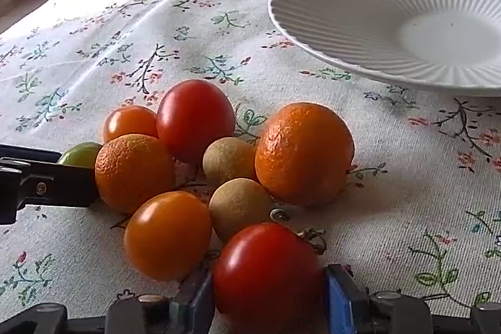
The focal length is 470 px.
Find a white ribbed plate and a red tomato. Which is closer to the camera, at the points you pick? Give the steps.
White ribbed plate: at (451, 21), depth ≈ 25.7 cm
Red tomato: at (269, 276), depth ≈ 12.1 cm
Depths: 12.1 < 25.7
Closer: red tomato
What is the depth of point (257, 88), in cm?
24.7
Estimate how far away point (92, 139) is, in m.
0.248
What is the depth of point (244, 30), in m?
0.303
